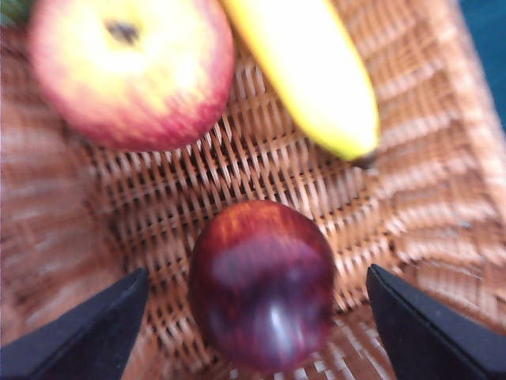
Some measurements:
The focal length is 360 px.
Given the yellow banana and the green fruit seen at (16, 17), which one is closer to the end-effector's fingertips? Format: JSON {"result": "yellow banana"}
Locate the yellow banana first; is the brown wicker basket seen at (92, 213) on its left or right side in the image? Format: JSON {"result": "left"}
In the image, to move the green fruit seen at (16, 17) to the brown wicker basket seen at (92, 213), is the direction down or up? Format: JSON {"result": "down"}
